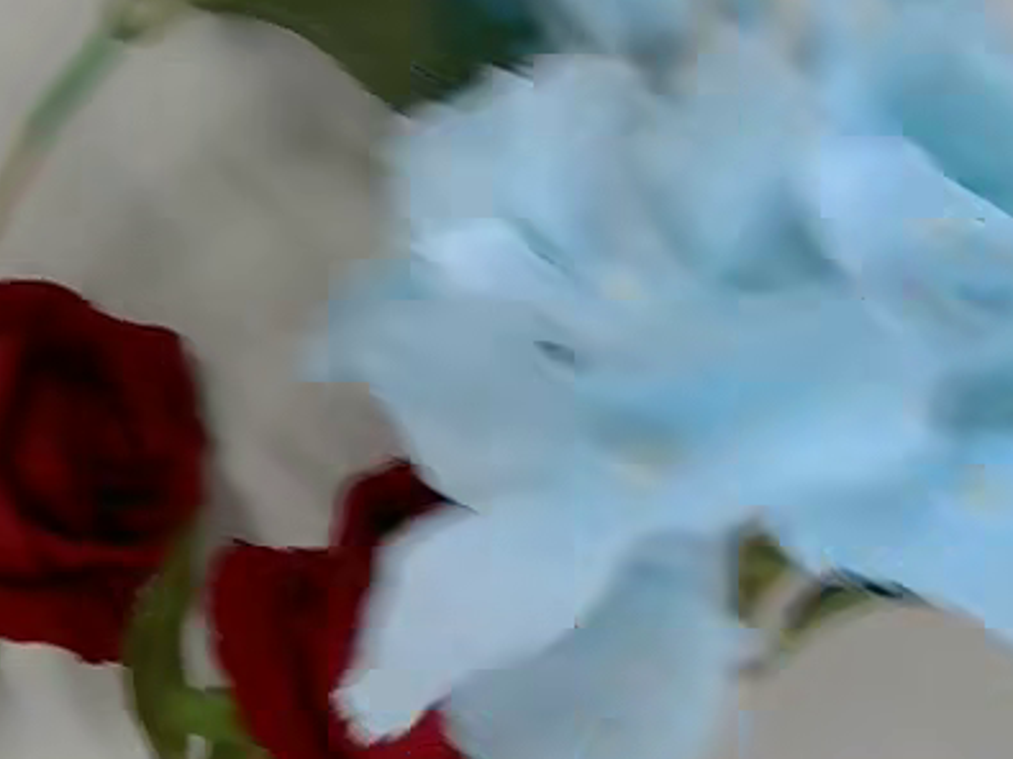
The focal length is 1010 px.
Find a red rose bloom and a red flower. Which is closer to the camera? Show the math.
Red rose bloom: at (52, 460), depth ~ 20.2 cm
Red flower: at (283, 637), depth ~ 18.1 cm
Depths: 18.1 < 20.2
Closer to the camera: red flower
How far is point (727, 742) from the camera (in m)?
0.231
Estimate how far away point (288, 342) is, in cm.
24.2
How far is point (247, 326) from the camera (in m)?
0.245
